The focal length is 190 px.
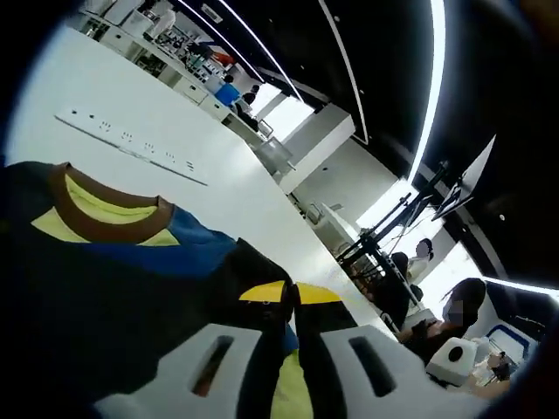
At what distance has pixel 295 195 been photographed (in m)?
5.194

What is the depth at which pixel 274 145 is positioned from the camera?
2685 millimetres

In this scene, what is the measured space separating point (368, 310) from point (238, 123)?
254.9cm

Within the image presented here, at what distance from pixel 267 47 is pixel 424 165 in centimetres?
478.8

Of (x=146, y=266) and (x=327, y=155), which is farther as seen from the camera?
(x=327, y=155)

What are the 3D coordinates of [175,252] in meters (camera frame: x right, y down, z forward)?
(-0.102, 0.044, 0.140)

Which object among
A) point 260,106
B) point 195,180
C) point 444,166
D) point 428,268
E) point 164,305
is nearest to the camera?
point 164,305

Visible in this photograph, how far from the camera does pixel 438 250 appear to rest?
130.75 inches

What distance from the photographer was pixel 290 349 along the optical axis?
142mm

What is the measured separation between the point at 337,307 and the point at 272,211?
0.396 metres

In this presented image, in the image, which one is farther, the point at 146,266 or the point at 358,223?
the point at 358,223

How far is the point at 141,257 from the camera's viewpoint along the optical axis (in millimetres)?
106

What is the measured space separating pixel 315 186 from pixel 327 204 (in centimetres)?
61.7

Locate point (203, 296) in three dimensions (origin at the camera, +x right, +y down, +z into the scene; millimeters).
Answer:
(-73, 79, 131)

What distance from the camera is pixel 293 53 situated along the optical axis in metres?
3.240

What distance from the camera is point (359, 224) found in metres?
4.396

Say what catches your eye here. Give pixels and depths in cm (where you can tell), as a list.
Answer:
- white table (148, 122): 24.8 cm
- garment (105, 288)
- brown collar (96, 218)

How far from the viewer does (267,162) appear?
2.624 meters
